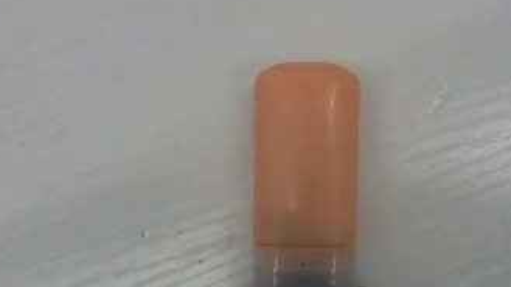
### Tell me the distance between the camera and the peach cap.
133 mm.

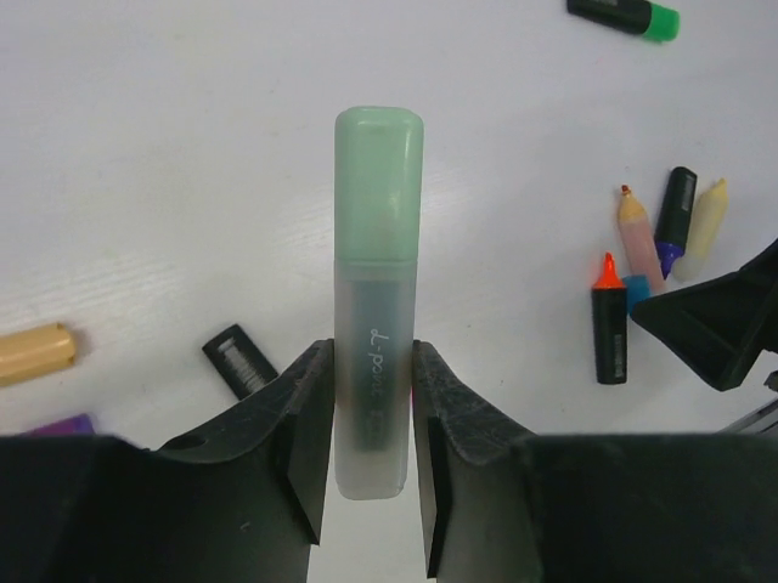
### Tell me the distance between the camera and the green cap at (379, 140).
117 mm.

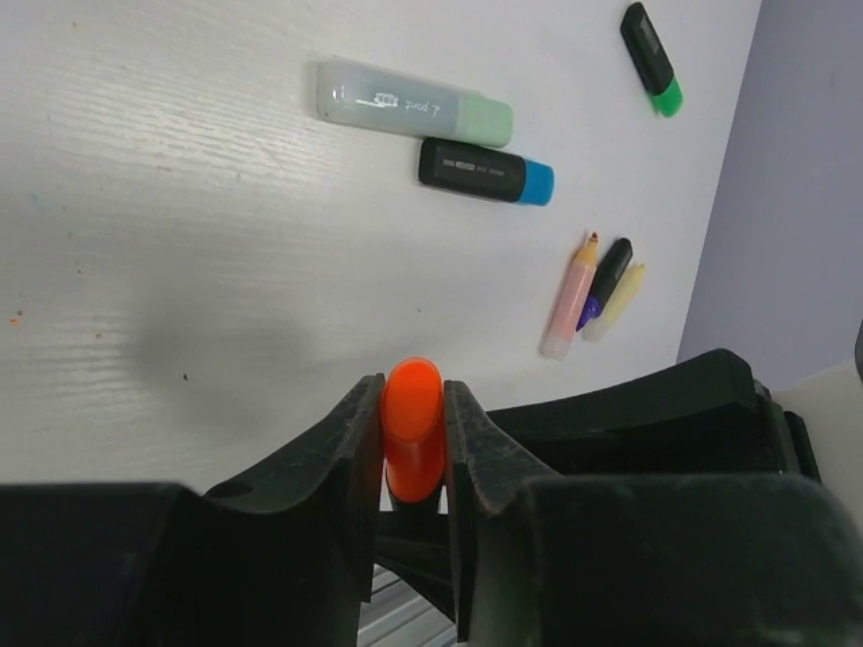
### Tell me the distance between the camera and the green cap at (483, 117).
270 mm.

